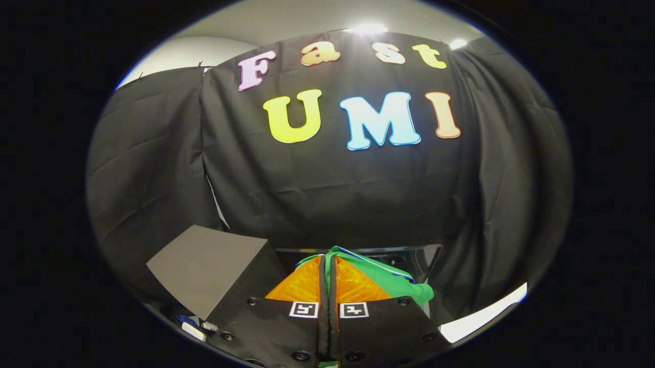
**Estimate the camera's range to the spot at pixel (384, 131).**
73.1 cm from the camera.

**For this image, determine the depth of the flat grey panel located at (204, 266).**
Looks like 27.4 cm.

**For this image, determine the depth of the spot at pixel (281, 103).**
I'd estimate 75.4 cm.

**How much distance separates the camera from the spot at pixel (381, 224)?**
I'd estimate 89.4 cm.

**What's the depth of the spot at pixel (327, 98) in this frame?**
Depth: 73.4 cm.

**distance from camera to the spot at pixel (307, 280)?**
9.6 cm or so.

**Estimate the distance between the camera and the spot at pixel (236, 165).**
That's 84.4 cm.

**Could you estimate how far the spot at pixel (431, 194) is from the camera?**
I'd say 81.1 cm.

